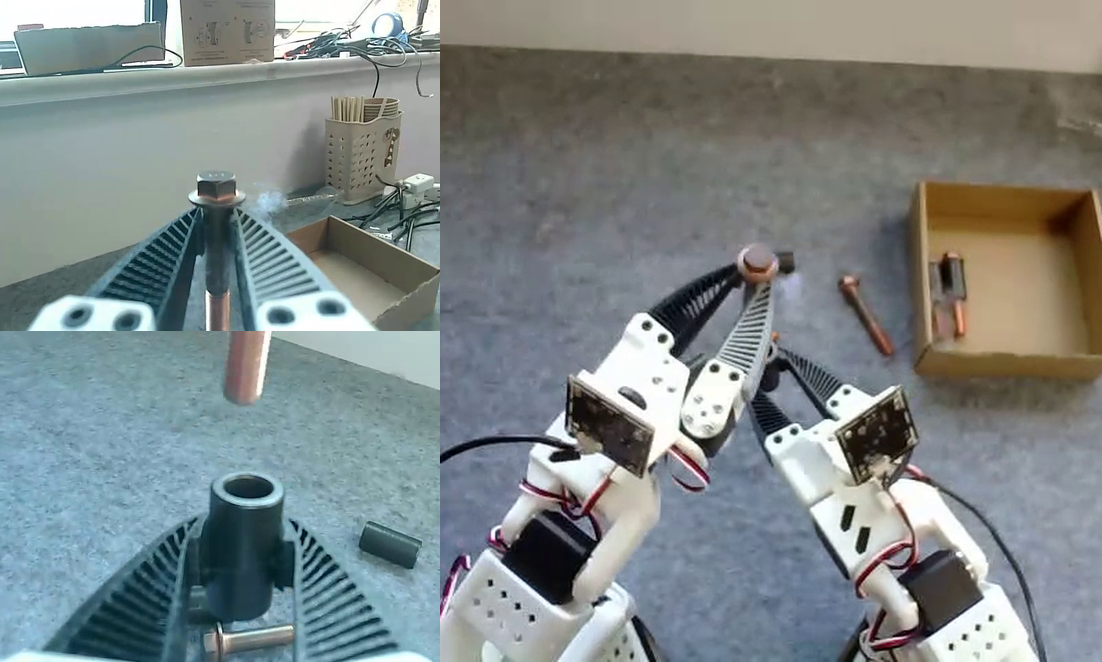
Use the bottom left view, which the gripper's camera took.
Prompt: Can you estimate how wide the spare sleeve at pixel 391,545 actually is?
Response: 19mm.

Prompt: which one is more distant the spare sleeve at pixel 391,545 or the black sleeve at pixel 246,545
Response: The spare sleeve.

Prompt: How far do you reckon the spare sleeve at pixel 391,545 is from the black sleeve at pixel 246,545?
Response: 177mm.

